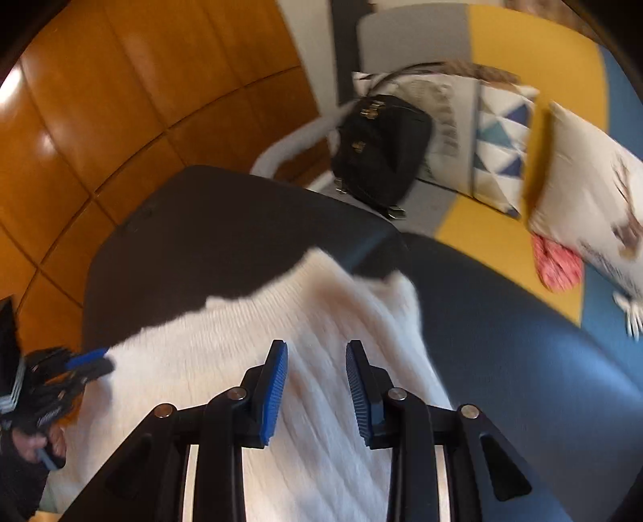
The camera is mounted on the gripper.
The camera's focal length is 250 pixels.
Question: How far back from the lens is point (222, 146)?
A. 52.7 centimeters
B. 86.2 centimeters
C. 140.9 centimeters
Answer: B

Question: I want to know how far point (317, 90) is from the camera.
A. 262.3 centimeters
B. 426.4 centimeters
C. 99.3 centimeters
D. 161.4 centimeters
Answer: C

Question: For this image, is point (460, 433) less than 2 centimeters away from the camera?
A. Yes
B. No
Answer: B

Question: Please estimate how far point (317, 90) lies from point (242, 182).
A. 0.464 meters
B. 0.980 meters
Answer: B

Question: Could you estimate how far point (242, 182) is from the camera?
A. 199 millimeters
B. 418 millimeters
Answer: B

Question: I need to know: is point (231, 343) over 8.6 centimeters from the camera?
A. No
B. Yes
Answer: B

